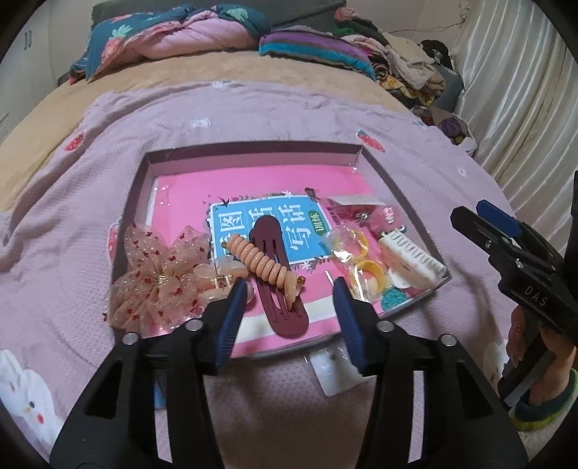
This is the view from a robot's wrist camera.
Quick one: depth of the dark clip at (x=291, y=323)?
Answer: about 0.163 m
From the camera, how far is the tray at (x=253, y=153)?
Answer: about 0.270 m
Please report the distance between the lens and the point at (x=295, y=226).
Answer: about 0.231 m
